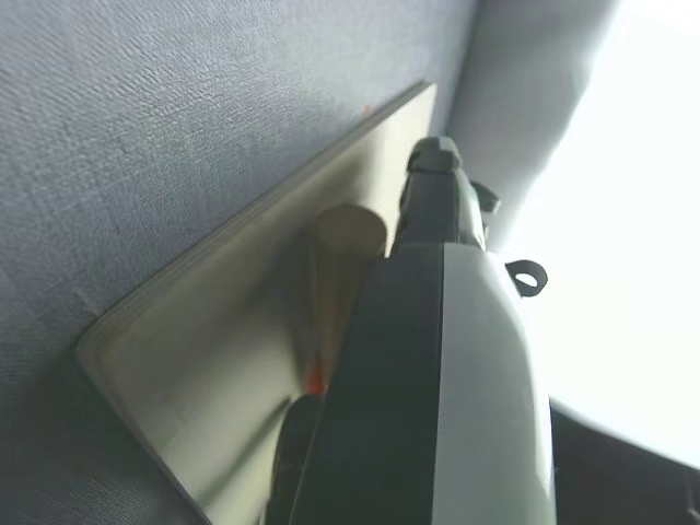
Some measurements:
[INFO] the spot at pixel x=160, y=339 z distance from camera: 0.085 metres.
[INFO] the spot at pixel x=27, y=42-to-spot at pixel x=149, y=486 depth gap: 0.061 metres.
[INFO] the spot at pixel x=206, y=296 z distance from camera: 0.095 metres.
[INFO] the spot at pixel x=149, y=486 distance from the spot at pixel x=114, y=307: 0.067 metres.
